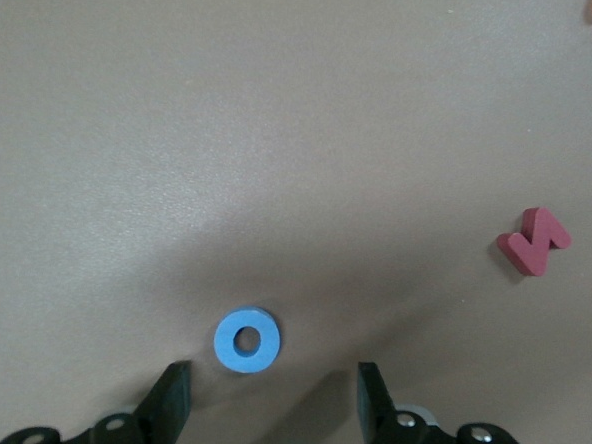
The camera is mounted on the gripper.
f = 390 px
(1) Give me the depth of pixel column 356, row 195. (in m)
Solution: 0.161 metres.
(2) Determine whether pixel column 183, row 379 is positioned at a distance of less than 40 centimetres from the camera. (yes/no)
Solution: Yes.
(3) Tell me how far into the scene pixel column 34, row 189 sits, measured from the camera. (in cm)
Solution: 14.6 centimetres.
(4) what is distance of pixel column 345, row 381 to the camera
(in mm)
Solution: 157 millimetres.
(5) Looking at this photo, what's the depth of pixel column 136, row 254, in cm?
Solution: 14.9 centimetres.
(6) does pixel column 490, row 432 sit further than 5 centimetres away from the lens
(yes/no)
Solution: Yes.
